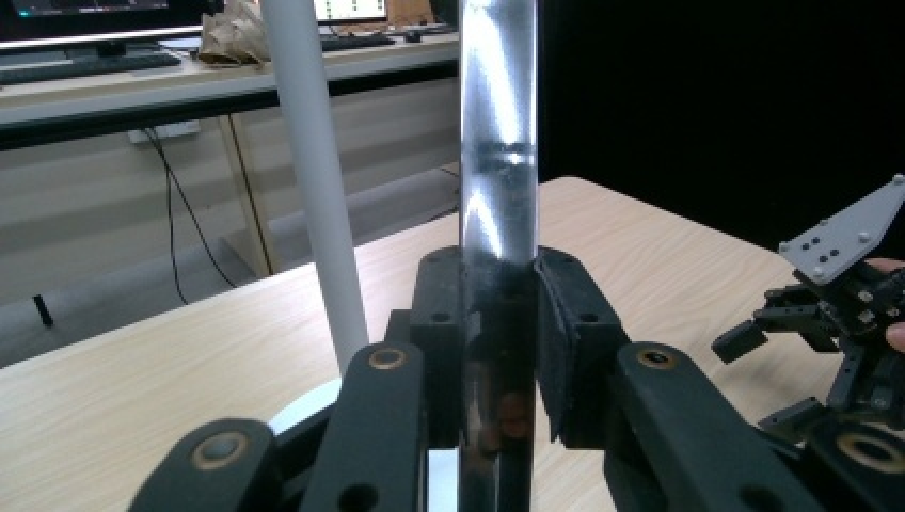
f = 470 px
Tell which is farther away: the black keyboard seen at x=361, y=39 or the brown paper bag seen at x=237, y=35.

black keyboard

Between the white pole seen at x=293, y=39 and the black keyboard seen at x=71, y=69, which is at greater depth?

black keyboard

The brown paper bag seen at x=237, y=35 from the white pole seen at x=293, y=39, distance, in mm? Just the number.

1483

